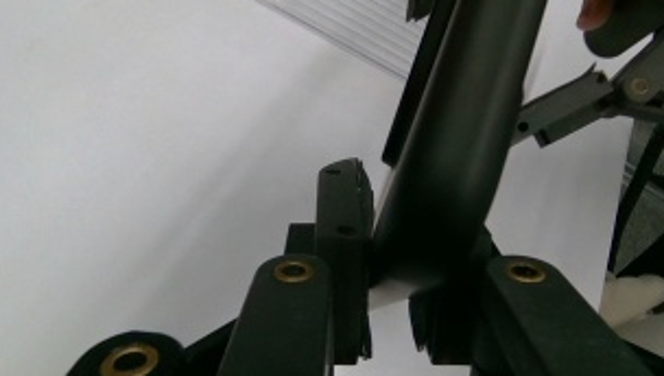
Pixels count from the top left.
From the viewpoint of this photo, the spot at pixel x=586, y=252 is 30.0 cm away.
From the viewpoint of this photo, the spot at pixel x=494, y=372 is 7.6 cm away.
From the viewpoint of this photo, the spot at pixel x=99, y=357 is 6.1 cm away.
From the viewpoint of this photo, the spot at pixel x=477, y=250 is 8.4 cm away.
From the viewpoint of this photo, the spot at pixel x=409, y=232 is 7.4 cm away.
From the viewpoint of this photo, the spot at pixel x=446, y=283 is 7.9 cm away.
